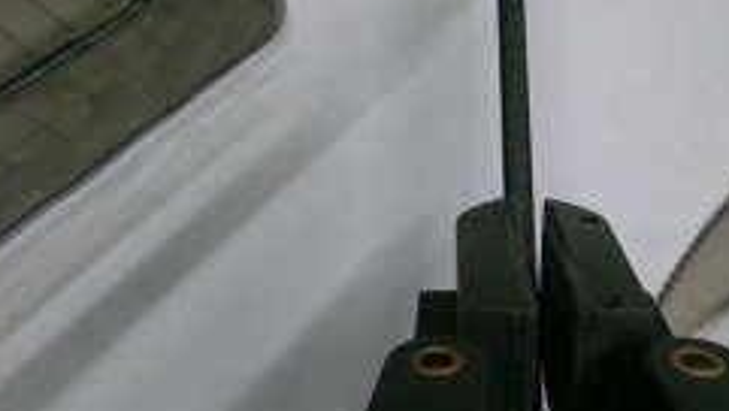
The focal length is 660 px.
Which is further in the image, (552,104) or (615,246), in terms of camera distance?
(552,104)

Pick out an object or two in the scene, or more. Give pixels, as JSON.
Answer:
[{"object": "black chopstick", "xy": [509, 46]}]

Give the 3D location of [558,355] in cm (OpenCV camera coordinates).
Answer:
(2.5, 2.0, 8.3)

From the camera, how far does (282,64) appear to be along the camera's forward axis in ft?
0.55

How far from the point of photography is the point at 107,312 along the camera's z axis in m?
0.14

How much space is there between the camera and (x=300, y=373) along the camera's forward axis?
13.0 centimetres

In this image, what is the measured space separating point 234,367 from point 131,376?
0.060ft

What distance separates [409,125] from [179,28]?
5.4cm

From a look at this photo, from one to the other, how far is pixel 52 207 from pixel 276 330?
54mm

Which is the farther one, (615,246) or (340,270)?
(340,270)

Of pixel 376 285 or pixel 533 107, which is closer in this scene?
pixel 376 285

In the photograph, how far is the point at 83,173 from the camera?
0.482 ft

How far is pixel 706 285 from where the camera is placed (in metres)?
0.14

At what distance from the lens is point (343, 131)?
0.515 feet

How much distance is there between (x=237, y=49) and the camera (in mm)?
160

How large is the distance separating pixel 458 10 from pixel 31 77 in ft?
0.34

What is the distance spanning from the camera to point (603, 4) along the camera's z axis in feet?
0.58

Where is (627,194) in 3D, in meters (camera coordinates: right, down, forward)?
(0.063, -0.003, 0.149)
